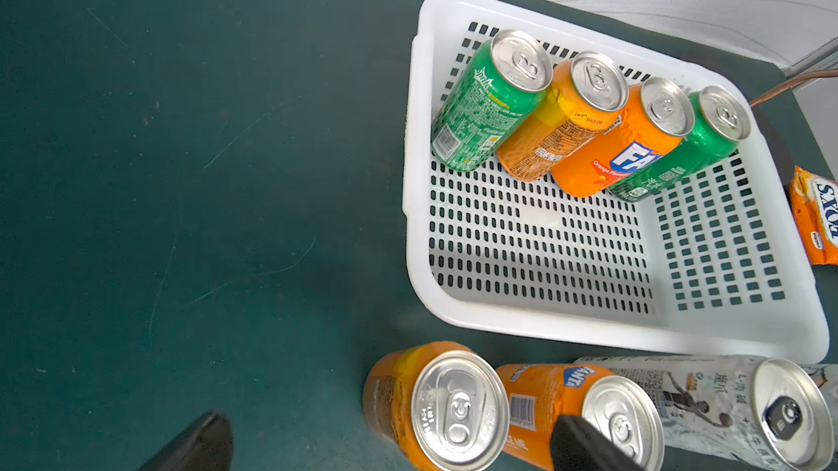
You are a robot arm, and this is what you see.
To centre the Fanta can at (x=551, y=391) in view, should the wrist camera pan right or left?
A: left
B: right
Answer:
B
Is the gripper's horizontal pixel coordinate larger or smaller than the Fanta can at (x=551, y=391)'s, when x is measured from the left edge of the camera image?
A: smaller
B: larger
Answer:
A
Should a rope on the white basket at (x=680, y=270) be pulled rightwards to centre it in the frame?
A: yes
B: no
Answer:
B
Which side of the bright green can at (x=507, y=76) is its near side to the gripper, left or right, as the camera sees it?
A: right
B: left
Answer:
B
